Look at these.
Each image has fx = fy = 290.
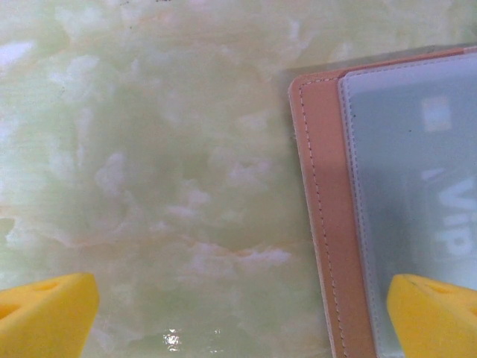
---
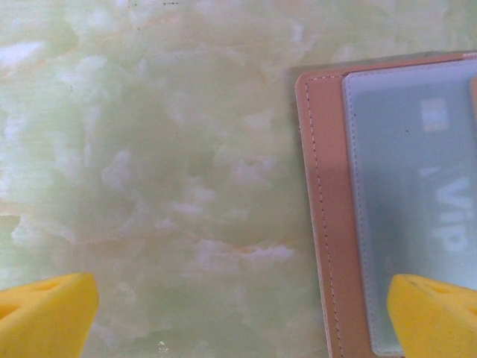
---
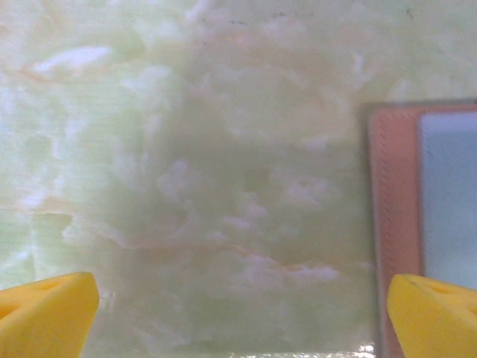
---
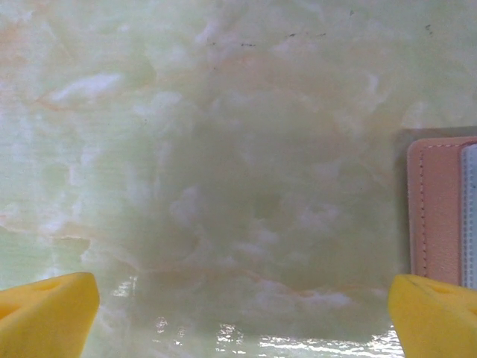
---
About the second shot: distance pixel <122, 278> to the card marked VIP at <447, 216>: 0.116 metres
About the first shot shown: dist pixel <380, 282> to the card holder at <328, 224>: 0.026 metres
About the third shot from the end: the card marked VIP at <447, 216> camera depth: 0.097 metres
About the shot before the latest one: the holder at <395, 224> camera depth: 0.106 metres
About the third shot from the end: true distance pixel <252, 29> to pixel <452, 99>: 0.074 metres
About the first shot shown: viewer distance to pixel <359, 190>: 0.097 metres
